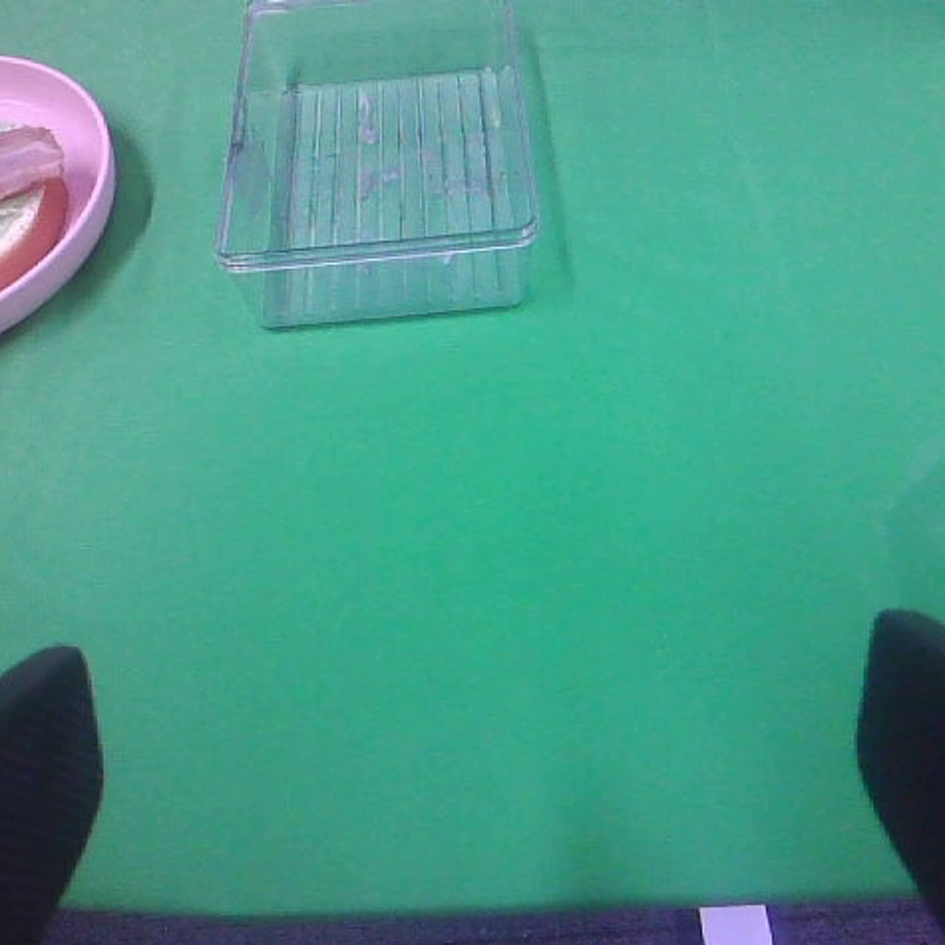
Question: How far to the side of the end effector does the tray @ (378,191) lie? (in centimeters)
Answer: 3.1 cm to the left

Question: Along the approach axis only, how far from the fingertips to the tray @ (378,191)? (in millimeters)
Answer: approx. 394 mm

